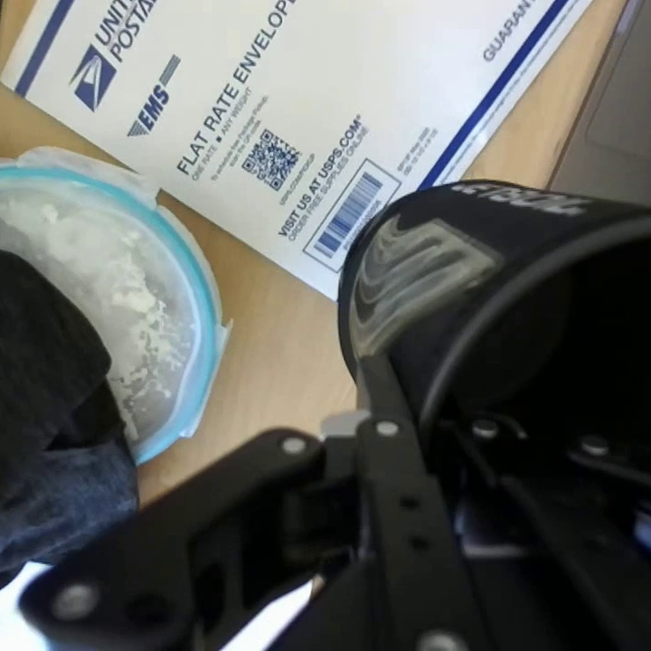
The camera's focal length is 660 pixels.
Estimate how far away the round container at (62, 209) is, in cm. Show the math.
Real size: about 14.3 cm
Edge pixels: (8, 160), (206, 397)
Size in pixels = sqrt((206 - 8)^2 + (397 - 160)^2) = 309 px
Distance = focal length * real size / size in pixels = 660 * 14.3 / 309 = 30.5 cm
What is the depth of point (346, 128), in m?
0.367
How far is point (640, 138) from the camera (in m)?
0.367
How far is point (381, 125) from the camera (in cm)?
36.7
